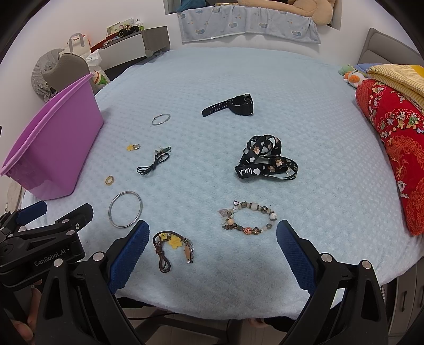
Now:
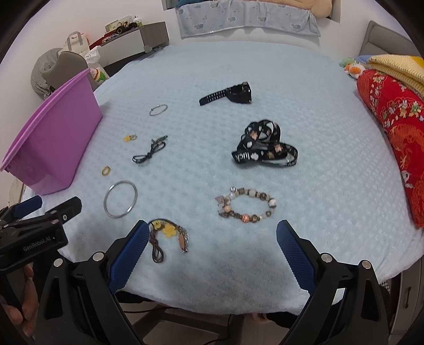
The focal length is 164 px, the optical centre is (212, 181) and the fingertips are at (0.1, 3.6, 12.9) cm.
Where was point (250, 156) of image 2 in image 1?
[252, 171]
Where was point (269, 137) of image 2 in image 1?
[271, 151]
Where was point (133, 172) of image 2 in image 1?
[137, 183]
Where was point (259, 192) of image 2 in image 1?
[260, 205]
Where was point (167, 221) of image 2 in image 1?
[173, 234]
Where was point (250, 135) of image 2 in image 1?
[252, 150]
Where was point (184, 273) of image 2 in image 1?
[189, 282]
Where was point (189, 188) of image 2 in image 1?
[193, 200]
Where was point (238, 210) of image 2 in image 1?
[241, 223]
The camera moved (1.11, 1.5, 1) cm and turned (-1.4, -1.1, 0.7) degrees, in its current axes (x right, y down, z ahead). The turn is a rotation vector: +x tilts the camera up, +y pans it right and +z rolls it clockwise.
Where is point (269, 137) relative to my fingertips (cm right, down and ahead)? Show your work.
Match in image 1: (271, 151)
Lens distortion: small
Corrected for the turn = (271, 151) rotated by (1.4, 1.1, -0.7) degrees = (274, 146)
Disparity in y = 146 − 137 = 9 px, too small to triangulate
Estimated depth ≈ 28.1 cm
Right of the camera ≈ 10.5 cm
Down from the camera ≈ -8.0 cm
Offset = (right, down, depth) − fingertips = (10.5, -8.0, 28.1) − (0.1, 3.6, 12.9) = (10.4, -11.6, 15.2) cm
Between the fingers? no
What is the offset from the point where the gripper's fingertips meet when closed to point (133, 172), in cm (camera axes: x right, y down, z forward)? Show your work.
Match in image 1: (137, 183)
Lens distortion: small
Corrected for the turn = (137, 183) rotated by (1.4, 1.1, -0.7) degrees = (141, 180)
Disparity in x = 141 − 133 = 8 px, too small to triangulate
Estimated depth ≈ 28.0 cm
Right of the camera ≈ -14.9 cm
Down from the camera ≈ -1.6 cm
Offset = (right, down, depth) − fingertips = (-14.9, -1.6, 28.0) − (0.1, 3.6, 12.9) = (-15.0, -5.2, 15.1) cm
Between the fingers? no
